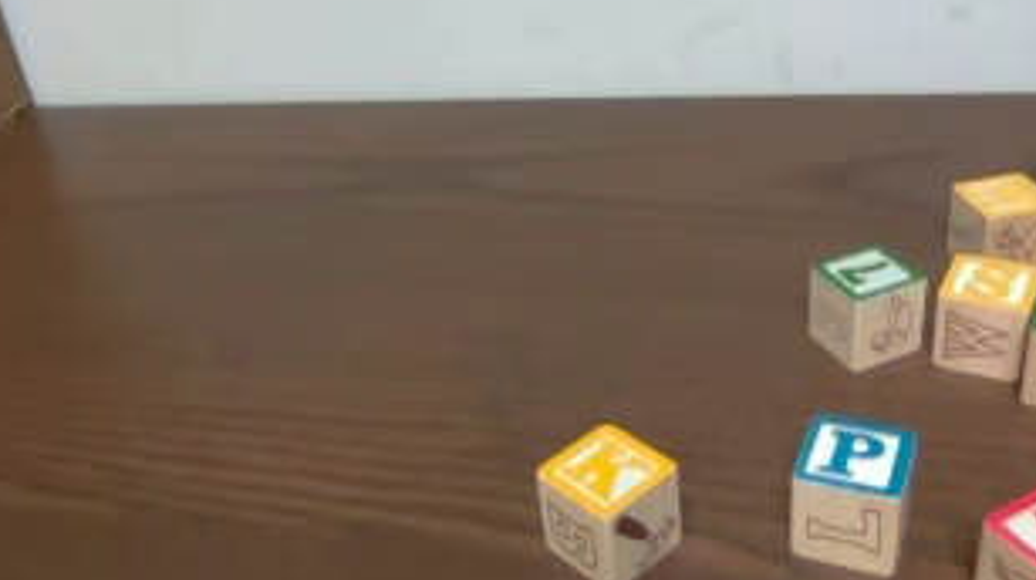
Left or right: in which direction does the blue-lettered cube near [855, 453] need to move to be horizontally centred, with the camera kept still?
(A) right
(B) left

(B) left

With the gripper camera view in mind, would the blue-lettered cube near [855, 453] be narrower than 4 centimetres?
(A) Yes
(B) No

(A) Yes

